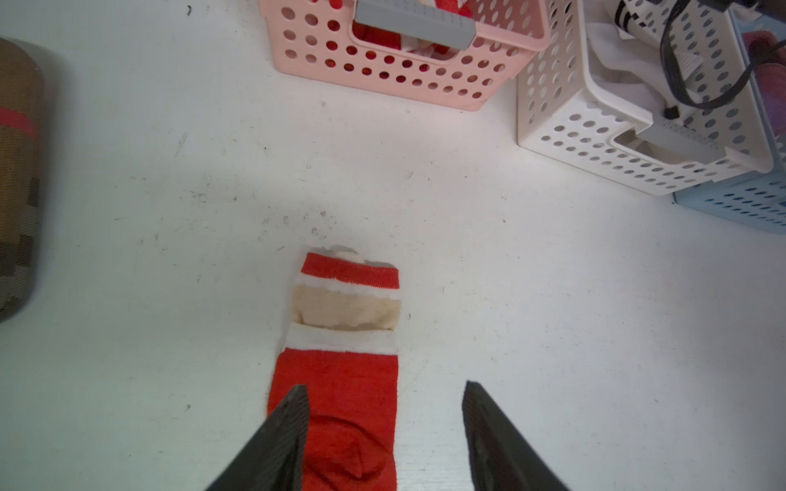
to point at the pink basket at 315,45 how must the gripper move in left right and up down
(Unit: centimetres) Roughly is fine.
5 centimeters to the left, then 12 centimeters up
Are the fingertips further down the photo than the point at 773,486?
no
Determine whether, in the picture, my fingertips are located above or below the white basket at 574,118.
below
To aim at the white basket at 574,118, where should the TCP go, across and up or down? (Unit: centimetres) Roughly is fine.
16 centimeters to the right, then 7 centimeters up
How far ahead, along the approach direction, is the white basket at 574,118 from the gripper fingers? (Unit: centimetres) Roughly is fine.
roughly 19 centimeters
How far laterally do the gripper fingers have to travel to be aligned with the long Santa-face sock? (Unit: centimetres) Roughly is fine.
3 centimeters to the left
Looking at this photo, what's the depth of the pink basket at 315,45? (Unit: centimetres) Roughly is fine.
roughly 20 centimeters
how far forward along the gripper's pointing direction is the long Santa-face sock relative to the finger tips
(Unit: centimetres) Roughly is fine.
roughly 7 centimeters
